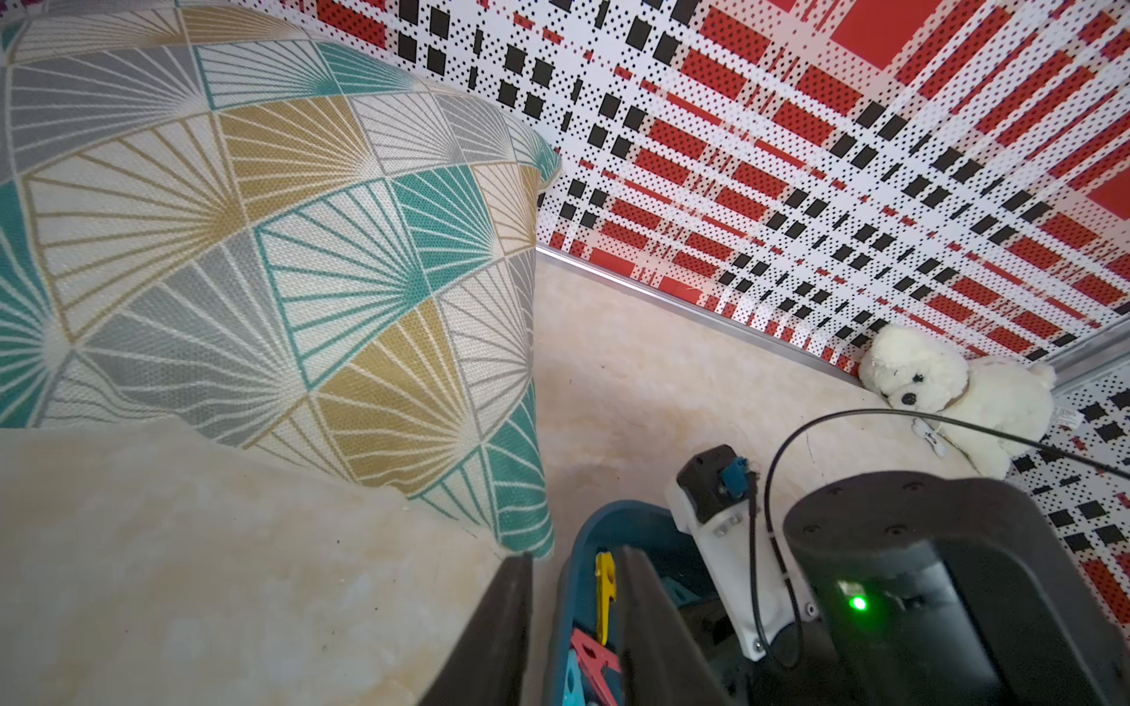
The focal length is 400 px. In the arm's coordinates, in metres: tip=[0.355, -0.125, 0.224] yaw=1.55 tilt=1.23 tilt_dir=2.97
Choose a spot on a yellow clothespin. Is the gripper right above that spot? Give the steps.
Yellow clothespin: pixel (602, 628)
Spot straight below the gripper: (439, 668)
Gap right in the picture ≈ 0.107 m
Gap up in the picture ≈ 0.023 m
Picture right, in the arm's axes = (cos(yaw), sin(yaw)) = (cos(1.55), sin(1.55)) = (0.021, 1.000)
Picture up, in the arm's axes = (-sin(yaw), cos(yaw)) = (-1.000, 0.021)
Move = gap right × picture right + gap up × picture up = 0.107 × (0.021, 1.000) + 0.023 × (-1.000, 0.021) = (-0.021, 0.107) m
New position = tip + move = (0.355, -0.125) + (-0.021, 0.107) = (0.334, -0.018) m
Length of the move = √((-0.021)² + 0.107²) = 0.109 m
Lined up (within 0.02 m)? 0.109 ≥ 0.02, so no
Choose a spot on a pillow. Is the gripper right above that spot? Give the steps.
Pillow: pixel (268, 209)
Spot straight below the gripper: (439, 668)
Gap right in the picture ≈ -0.133 m
Gap up in the picture ≈ 0.144 m
Picture right, in the arm's axes = (cos(yaw), sin(yaw)) = (cos(1.55), sin(1.55)) = (0.021, 1.000)
Picture up, in the arm's axes = (-sin(yaw), cos(yaw)) = (-1.000, 0.021)
Move = gap right × picture right + gap up × picture up = -0.133 × (0.021, 1.000) + 0.144 × (-1.000, 0.021) = (-0.147, -0.130) m
New position = tip + move = (0.355, -0.125) + (-0.147, -0.130) = (0.208, -0.255) m
Length of the move = √((-0.147)² + (-0.130)²) = 0.196 m
Lined up (within 0.02 m)? 0.196 ≥ 0.02, so no
